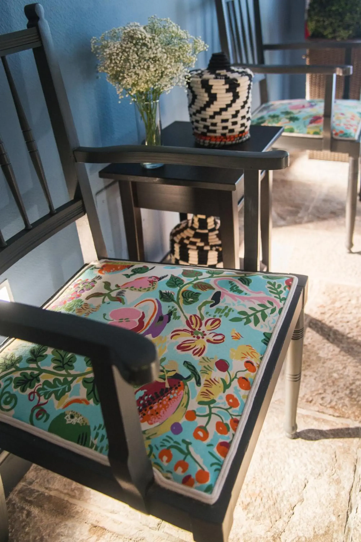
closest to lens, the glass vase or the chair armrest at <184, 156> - The chair armrest.
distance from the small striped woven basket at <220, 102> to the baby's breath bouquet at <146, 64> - 0.7 feet.
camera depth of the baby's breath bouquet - 5.6 feet.
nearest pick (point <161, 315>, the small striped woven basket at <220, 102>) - Point <161, 315>.
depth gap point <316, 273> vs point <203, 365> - 3.3 feet.
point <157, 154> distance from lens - 5.2 feet.
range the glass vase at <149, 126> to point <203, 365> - 2.4 feet.
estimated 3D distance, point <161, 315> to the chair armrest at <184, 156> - 1.1 feet.
